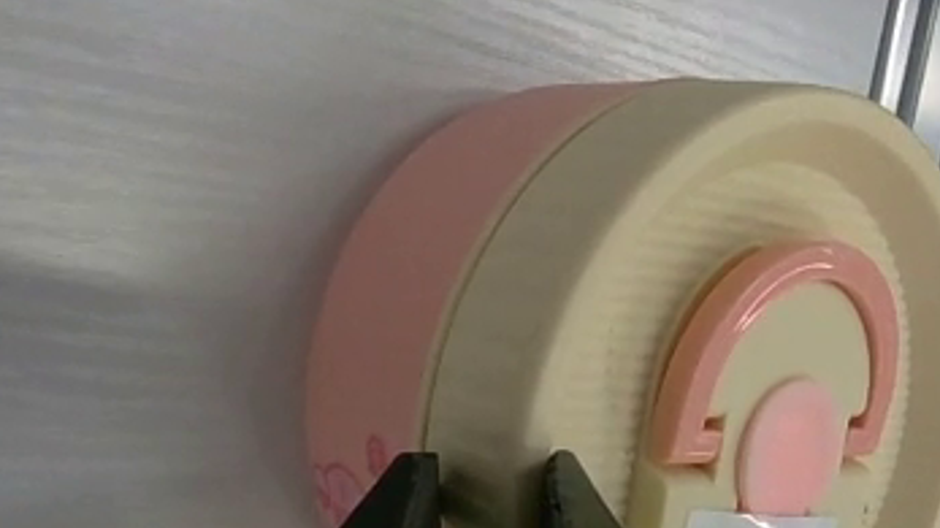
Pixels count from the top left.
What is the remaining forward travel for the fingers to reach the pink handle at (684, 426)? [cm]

0.9 centimetres

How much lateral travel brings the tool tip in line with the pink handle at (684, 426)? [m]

0.029 metres to the right

